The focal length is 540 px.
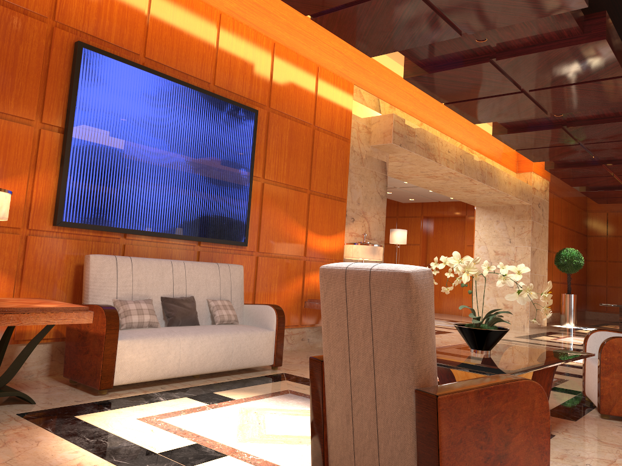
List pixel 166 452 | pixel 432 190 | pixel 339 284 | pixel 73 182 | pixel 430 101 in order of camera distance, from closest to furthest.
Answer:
pixel 339 284
pixel 166 452
pixel 73 182
pixel 430 101
pixel 432 190

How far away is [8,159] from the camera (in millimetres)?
3826

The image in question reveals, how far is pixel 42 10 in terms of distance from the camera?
403cm

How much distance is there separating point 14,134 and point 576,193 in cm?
1643

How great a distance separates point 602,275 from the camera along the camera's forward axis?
17173 mm

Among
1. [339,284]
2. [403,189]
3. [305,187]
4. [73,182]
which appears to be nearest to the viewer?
[339,284]

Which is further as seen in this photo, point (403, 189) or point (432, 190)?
point (403, 189)

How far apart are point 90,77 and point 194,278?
1863 millimetres

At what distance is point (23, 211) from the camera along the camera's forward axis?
3904 mm

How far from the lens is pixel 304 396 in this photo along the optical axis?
3970 mm

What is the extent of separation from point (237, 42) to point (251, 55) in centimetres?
23

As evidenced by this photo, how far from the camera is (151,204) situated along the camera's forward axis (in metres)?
4.68

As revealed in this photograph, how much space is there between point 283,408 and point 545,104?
5.44 meters

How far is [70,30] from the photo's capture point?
166 inches

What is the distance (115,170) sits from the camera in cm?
442

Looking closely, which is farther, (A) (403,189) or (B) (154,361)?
(A) (403,189)

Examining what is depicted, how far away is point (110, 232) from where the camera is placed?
4.43 meters

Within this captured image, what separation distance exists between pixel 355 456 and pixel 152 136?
138 inches

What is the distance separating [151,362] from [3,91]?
86.4 inches

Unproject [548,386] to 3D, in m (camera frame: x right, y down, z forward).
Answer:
(1.49, 1.10, 3.38)

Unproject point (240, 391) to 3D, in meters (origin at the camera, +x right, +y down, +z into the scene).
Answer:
(-0.52, 1.34, 3.98)

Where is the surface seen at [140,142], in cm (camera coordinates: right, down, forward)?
(-146, -59, 461)
